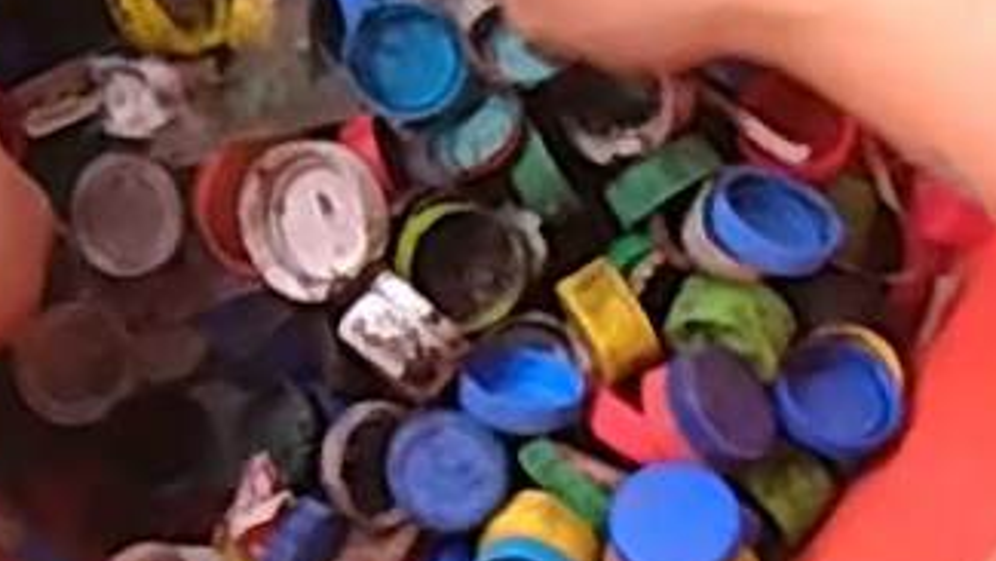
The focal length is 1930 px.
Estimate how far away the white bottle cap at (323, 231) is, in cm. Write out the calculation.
Endpoints: (313, 138), (313, 305)
True span ≈ 4.3 cm
Apparent span = 305 - 138 = 167 px
Distance = focal length × true span / apparent span = 1930 × 4.3 / 167 = 49.7 cm
